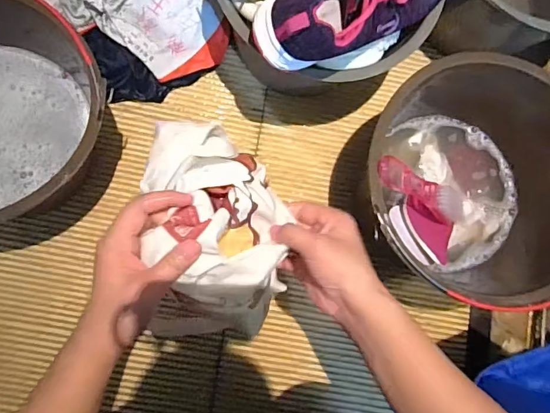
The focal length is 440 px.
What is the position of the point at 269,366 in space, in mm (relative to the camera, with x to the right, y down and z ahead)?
(-8, 221, 611)

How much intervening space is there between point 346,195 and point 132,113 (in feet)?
1.08

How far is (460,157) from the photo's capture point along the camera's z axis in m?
0.63

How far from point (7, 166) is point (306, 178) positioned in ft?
1.29

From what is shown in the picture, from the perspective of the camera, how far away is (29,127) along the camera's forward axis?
1.677 ft

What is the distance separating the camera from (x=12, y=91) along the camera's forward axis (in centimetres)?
51.3

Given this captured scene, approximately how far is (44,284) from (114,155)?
0.651 feet

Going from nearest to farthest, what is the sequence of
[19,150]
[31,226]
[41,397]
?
[41,397]
[19,150]
[31,226]

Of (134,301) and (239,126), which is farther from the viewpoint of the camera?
(239,126)

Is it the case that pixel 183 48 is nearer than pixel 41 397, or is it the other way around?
pixel 41 397

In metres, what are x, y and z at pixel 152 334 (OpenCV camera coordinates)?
(-0.166, 0.173, 0.589)

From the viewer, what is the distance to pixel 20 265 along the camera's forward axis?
0.57 metres

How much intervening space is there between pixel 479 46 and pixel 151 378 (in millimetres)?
666

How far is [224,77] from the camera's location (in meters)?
0.65

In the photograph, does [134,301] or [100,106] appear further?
[100,106]

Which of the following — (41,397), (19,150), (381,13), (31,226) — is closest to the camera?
(41,397)

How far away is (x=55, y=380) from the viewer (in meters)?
0.34

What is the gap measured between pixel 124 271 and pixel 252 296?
0.13 metres

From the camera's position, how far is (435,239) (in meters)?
0.59

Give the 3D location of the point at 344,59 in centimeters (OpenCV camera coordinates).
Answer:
(7.4, -15.8, 48.5)

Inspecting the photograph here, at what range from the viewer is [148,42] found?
596 mm

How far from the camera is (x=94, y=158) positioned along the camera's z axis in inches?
23.34

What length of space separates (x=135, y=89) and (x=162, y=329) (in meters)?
0.34
